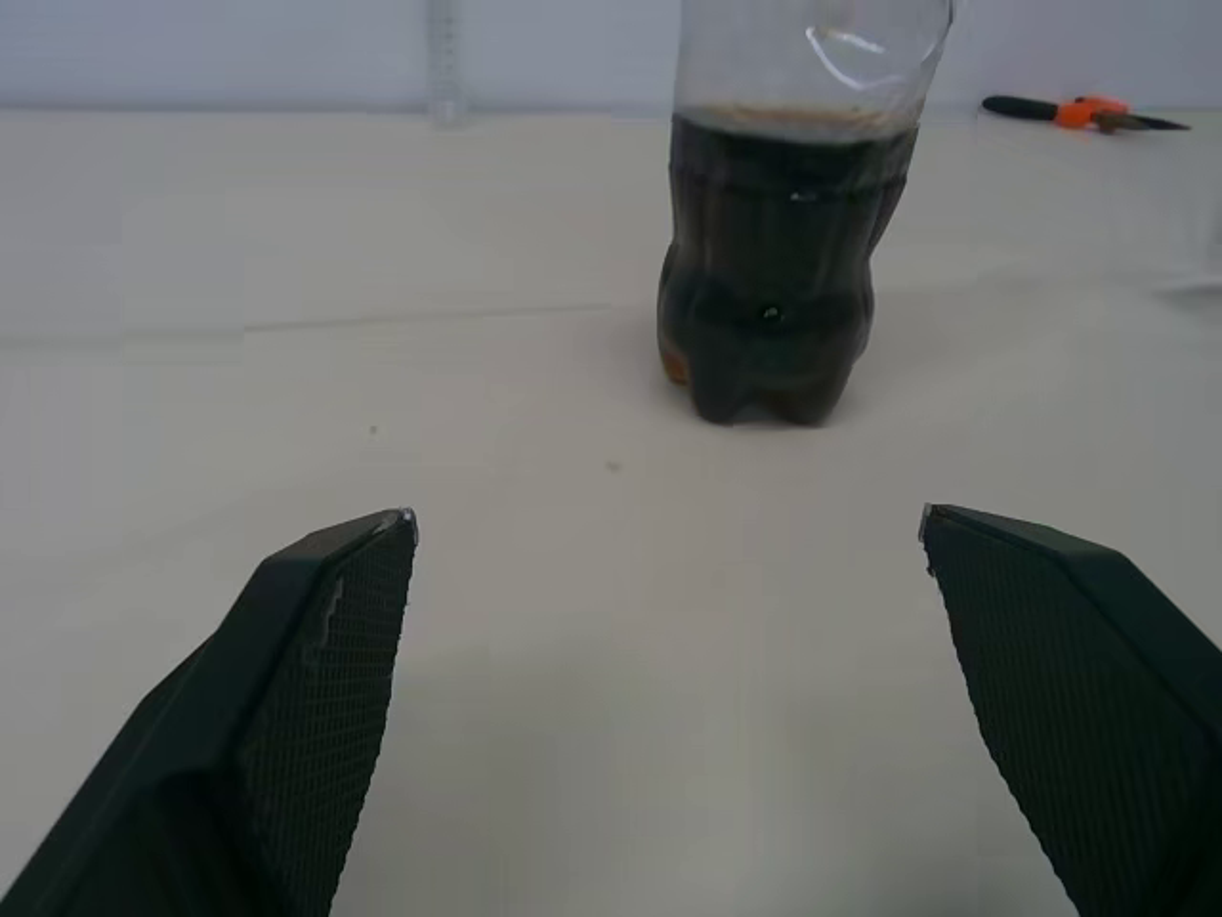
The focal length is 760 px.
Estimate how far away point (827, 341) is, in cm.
21.0
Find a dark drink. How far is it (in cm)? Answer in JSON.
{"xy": [770, 287], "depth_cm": 20.1}
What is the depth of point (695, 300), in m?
0.21
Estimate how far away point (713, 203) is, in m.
0.19
